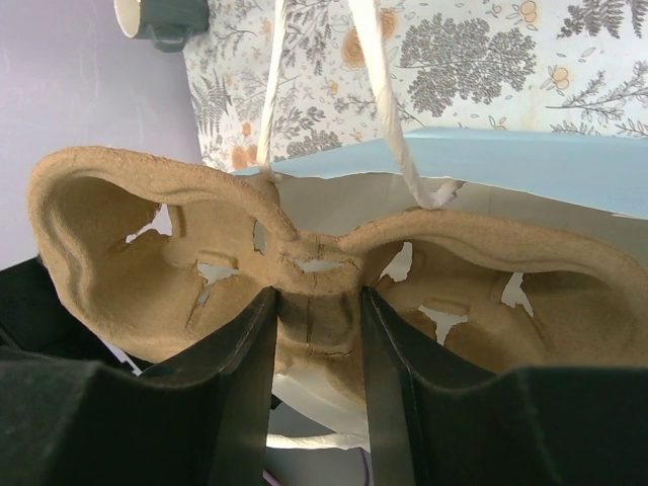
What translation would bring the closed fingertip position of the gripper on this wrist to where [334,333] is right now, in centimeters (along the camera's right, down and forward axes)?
(0.5, 1.4, 0.3)

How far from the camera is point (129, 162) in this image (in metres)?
0.13

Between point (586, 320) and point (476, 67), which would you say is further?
point (476, 67)

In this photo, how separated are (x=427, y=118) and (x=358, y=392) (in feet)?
1.04

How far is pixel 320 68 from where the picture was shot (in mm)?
478

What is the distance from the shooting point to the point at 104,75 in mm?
631

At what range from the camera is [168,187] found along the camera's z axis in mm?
132

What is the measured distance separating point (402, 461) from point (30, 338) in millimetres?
234

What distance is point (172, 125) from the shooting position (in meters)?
0.71

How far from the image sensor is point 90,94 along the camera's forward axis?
2.033 ft

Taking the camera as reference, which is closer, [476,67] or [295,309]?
[295,309]

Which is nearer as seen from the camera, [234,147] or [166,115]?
[234,147]

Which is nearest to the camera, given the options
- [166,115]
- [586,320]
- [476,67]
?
[586,320]

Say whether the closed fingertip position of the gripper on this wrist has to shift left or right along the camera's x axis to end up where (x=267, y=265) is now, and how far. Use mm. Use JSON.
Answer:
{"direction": "left", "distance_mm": 21}

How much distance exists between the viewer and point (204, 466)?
0.06m

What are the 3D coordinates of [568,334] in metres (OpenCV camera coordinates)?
(0.088, 0.031, 0.142)

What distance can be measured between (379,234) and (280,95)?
46.5 cm

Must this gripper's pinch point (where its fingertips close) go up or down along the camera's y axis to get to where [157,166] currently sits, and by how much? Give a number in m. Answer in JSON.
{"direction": "up", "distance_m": 0.046}

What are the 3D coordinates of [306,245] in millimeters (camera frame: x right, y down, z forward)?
(-6, -1, 135)

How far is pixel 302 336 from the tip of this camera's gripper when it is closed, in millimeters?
18

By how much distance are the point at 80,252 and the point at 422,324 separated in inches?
5.36

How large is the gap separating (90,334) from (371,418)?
8.32 inches

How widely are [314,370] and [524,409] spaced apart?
132mm

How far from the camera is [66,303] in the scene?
6.37 inches

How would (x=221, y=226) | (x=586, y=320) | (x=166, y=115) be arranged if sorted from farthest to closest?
(x=166, y=115) > (x=221, y=226) > (x=586, y=320)

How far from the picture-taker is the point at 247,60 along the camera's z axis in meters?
0.57

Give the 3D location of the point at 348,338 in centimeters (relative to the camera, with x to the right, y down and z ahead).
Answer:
(0.9, 3.5, 15.3)
